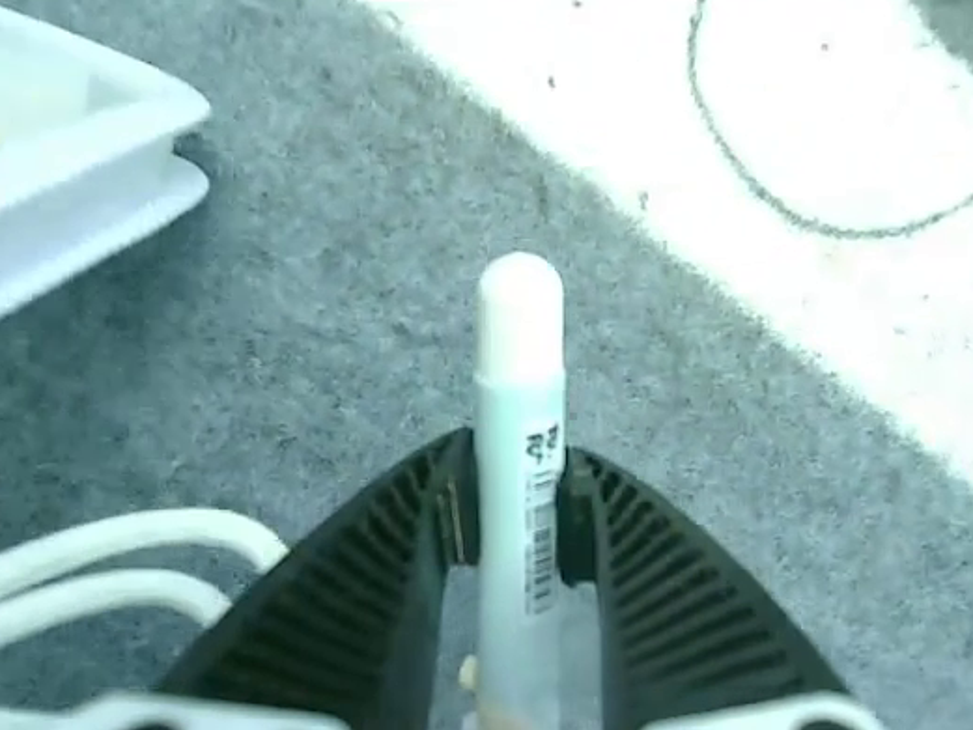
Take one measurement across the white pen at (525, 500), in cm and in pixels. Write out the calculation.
Real span ≈ 1.1 cm
Edges: (479, 500), (555, 500)
Span in pixels = 555 − 479 = 76 px
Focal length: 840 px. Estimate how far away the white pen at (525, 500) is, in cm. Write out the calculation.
Depth = focal length × real span / span in pixels = 840 × 1.1 / 76 = 12.2 cm
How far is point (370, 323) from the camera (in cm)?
20.5
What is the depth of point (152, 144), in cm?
16.8
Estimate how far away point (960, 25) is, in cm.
21.4
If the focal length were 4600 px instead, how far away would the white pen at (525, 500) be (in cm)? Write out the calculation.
Depth = focal length × real span / span in pixels = 4600 × 1.1 / 76 = 66.6 cm
